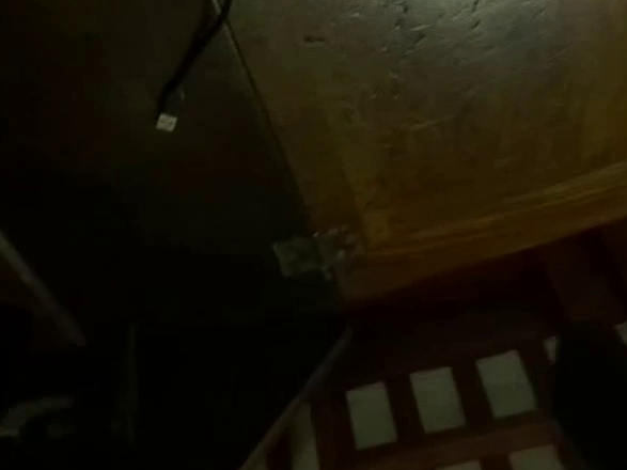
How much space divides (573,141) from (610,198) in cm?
7.5

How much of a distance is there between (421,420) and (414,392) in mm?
50

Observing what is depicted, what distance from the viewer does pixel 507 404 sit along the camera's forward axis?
44.65 inches

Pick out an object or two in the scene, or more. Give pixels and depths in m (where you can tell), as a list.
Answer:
- bench (475, 75): 0.542 m
- pale plug (166, 122): 0.524 m
- black USB cable (224, 0)

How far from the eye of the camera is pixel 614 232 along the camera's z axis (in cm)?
119.4

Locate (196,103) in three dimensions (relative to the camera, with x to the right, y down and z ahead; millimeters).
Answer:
(-79, -88, 521)

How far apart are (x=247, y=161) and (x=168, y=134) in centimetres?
6.2

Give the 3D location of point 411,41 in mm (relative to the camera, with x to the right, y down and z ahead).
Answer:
(61, -123, 515)

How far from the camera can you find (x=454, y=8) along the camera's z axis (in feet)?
1.655

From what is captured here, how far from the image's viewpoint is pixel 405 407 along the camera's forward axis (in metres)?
1.171

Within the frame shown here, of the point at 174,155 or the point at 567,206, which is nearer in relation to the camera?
the point at 174,155

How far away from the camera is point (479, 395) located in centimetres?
115.7

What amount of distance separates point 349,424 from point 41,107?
31.42 inches

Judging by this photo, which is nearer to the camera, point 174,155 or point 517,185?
point 174,155

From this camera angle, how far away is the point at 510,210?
0.639 m

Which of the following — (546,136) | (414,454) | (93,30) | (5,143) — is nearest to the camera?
(93,30)

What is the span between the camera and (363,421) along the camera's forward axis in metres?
1.169

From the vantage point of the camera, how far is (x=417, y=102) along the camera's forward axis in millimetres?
550
